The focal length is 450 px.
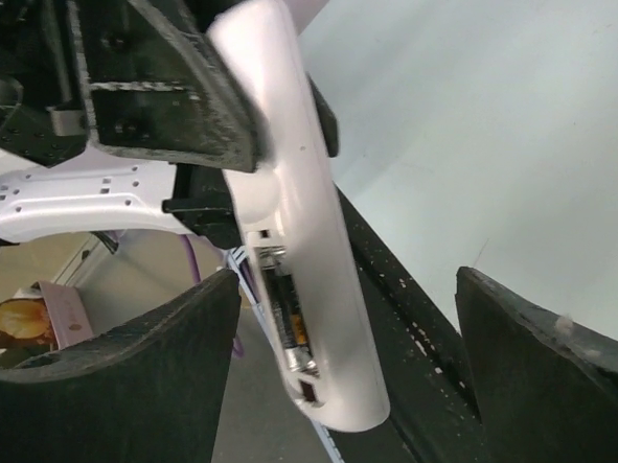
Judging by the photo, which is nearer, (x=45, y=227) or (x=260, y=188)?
(x=260, y=188)

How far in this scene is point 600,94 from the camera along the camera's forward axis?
1.159 feet

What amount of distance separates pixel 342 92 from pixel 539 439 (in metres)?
0.511

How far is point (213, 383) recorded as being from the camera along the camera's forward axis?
12.3cm

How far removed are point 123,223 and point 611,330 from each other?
415mm

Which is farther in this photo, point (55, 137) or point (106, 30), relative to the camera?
point (55, 137)

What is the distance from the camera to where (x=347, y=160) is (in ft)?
1.667

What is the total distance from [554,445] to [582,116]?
0.364m

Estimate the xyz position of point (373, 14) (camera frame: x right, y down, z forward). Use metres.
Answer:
(0.083, -0.275, 0.559)

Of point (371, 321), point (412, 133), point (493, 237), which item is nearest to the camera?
point (493, 237)

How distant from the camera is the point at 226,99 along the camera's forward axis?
0.128m

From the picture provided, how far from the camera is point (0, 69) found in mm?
245

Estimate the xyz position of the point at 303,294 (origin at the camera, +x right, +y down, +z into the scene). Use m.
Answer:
(-0.001, 0.020, 0.145)

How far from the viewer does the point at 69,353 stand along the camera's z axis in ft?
0.272

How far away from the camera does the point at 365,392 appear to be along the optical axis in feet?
0.481

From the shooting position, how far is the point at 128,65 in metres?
0.164

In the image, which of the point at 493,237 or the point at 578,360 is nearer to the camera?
the point at 578,360

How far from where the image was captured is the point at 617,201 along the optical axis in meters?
0.321

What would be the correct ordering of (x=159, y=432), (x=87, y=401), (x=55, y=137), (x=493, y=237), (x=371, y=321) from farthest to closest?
(x=371, y=321) → (x=493, y=237) → (x=55, y=137) → (x=159, y=432) → (x=87, y=401)

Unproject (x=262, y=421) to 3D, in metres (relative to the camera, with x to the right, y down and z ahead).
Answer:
(-0.045, 0.191, 0.457)

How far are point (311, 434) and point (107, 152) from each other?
1.121 feet

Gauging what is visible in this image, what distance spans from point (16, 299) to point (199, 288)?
68.6cm

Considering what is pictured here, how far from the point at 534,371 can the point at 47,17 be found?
198 millimetres
